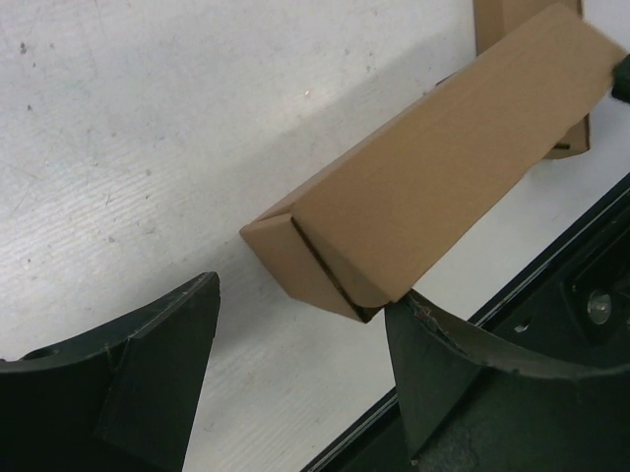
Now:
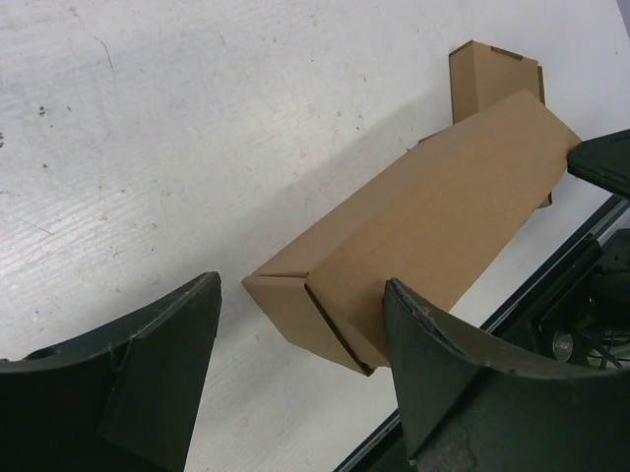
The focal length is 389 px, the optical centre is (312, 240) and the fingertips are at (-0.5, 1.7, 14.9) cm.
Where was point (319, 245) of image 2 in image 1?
[317, 182]
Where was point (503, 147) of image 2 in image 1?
[528, 68]
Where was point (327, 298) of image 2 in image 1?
[315, 230]
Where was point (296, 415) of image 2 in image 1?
[303, 371]
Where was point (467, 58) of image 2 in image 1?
out of view
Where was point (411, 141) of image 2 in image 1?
[429, 83]
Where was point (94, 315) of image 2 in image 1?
[89, 266]
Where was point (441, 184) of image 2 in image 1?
[453, 109]
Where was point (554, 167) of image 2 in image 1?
[593, 84]
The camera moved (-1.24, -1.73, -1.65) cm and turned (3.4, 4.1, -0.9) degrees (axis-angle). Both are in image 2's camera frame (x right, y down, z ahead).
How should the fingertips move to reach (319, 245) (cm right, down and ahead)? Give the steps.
Match in image 1: (317, 182)
Lens distortion: small
Corrected for the turn = (317, 182) rotated by (-3.4, -4.1, 0.9) degrees = (290, 205)
Disparity in y = 205 − 245 = -40 px
Pixels from centre = 205 − 240 = -35 px
Depth = (focal length × move down − pixels from centre × move ahead) / disparity = (389 × (-1.73) − (-35) × (-1.65)) / (-40) = (-672.97 − 57.75) / (-40) = -730.72 / (-40) = 18.3 cm
Right of the camera = (x − centre x) × depth / focal length = (319 − 312) × 18.3 / 389 = 0.3 cm
Down from the camera = (y − centre y) × depth / focal length = (245 − 240) × 18.3 / 389 = 0.2 cm
From the fingertips = (right, down, depth) − fingertips = (0.3, 0.2, 18.3) − (-0.5, 1.7, 14.9) = (0.8, -1.5, 3.4) cm
If I closed now, would that point be between the fingertips? no
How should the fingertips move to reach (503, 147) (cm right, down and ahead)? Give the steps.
Match in image 1: (528, 68)
Lens distortion: small
Corrected for the turn = (528, 68) rotated by (-3.4, -4.1, 0.9) degrees = (491, 103)
Disparity in y = 103 − 147 = -44 px
Pixels from centre = 103 − 240 = -137 px
Depth = (focal length × move down − pixels from centre × move ahead) / disparity = (389 × (-1.73) − (-137) × (-1.65)) / (-44) = (-672.97 − 226.05) / (-44) = -899.02 / (-44) = 20.4 cm
Right of the camera = (x − centre x) × depth / focal length = (503 − 312) × 20.4 / 389 = 10.0 cm
Down from the camera = (y − centre y) × depth / focal length = (147 − 240) × 20.4 / 389 = -4.9 cm
From the fingertips = (right, down, depth) − fingertips = (10.0, -4.9, 20.4) − (-0.5, 1.7, 14.9) = (10.5, -6.6, 5.5) cm
If I closed now, would that point be between the fingertips? no
